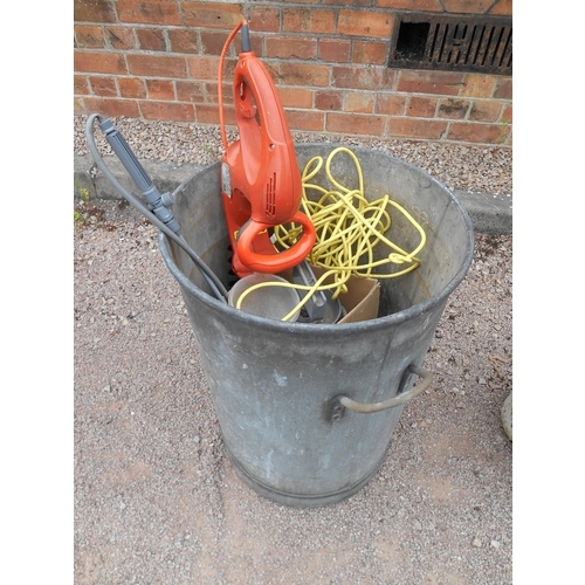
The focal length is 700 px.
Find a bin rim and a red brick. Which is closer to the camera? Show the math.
Bin rim: pixel (334, 325), depth ≈ 115.9 cm
Red brick: pixel (477, 132), depth ≈ 241.1 cm
Comparison: 115.9 < 241.1
Answer: bin rim
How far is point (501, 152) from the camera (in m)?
2.464
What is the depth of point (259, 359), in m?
1.260
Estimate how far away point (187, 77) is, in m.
2.338
